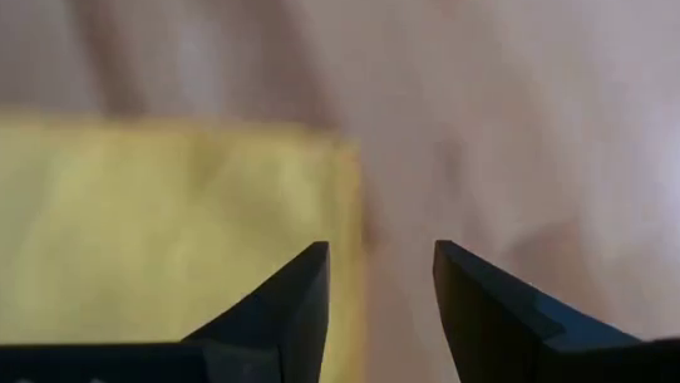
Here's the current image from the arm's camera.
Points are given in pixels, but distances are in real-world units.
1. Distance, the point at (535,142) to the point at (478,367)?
~11 centimetres
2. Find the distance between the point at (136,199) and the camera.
Roughly 14 centimetres.
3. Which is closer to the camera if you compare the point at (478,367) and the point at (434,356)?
Going with the point at (478,367).
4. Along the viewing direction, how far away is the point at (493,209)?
Somewhere near 16 centimetres.
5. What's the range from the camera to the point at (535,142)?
It's 16 centimetres away.
